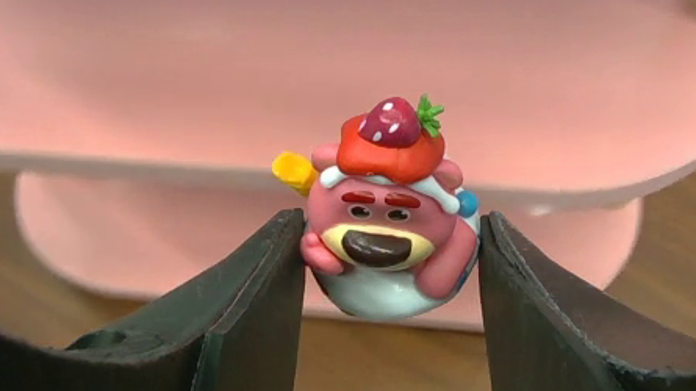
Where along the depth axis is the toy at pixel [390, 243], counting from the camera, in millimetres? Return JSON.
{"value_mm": 117}
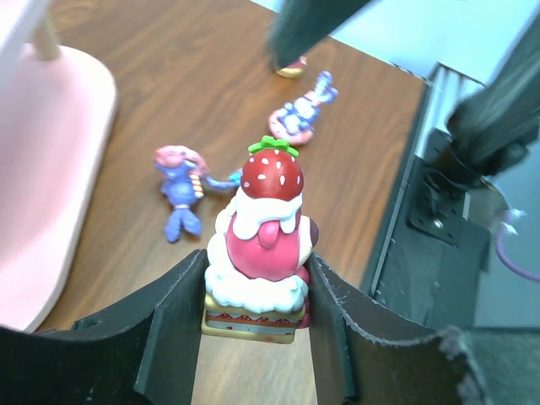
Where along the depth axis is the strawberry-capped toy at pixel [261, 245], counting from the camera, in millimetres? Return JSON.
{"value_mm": 107}
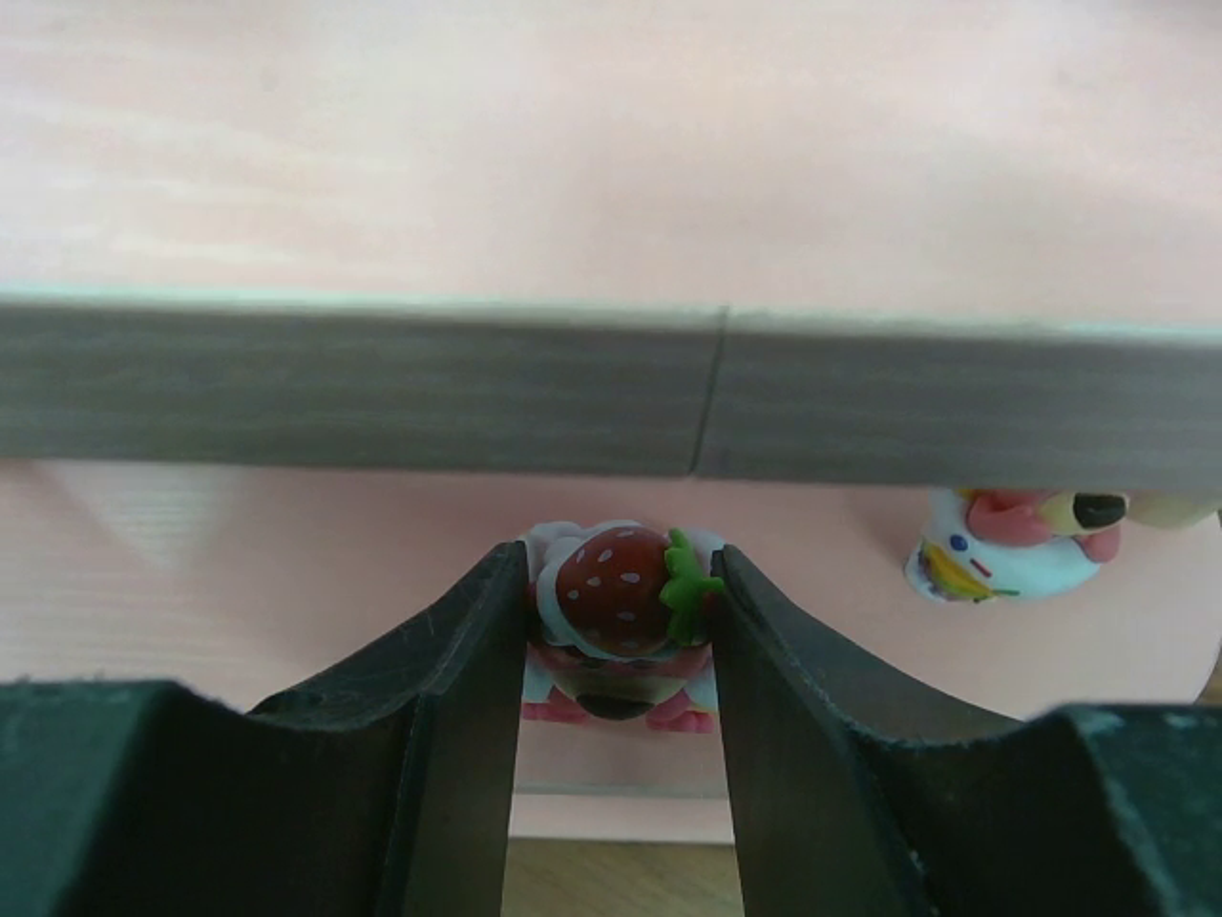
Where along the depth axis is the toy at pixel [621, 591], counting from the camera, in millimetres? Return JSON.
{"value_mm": 121}
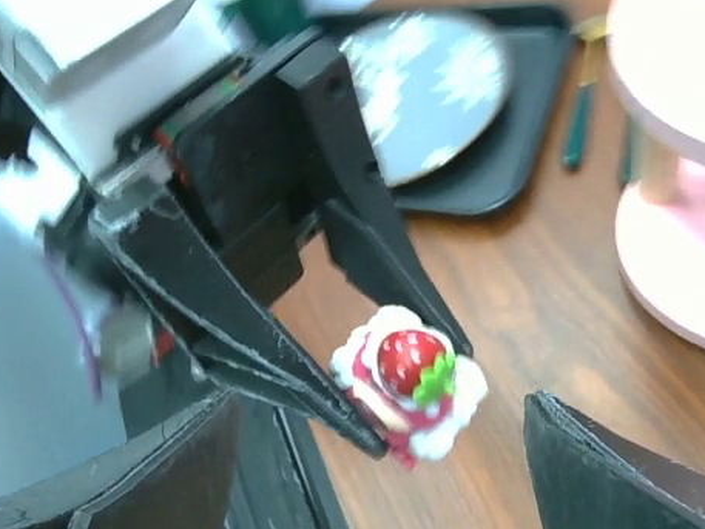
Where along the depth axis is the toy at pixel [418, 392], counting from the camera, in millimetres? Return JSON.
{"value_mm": 171}
